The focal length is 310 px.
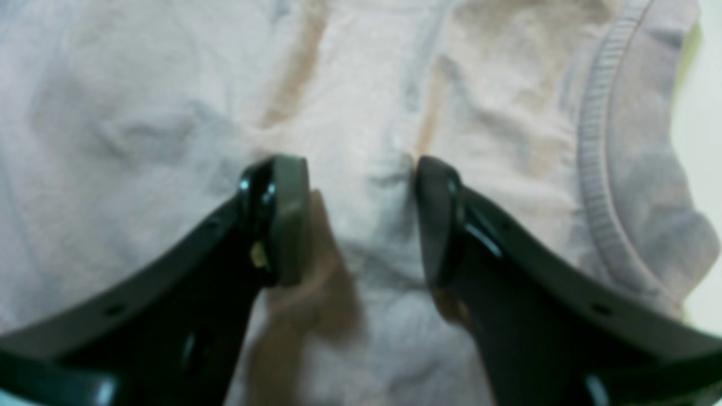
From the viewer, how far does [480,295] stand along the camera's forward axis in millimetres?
83

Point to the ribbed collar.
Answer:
[591, 170]

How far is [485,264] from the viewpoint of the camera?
0.260 ft
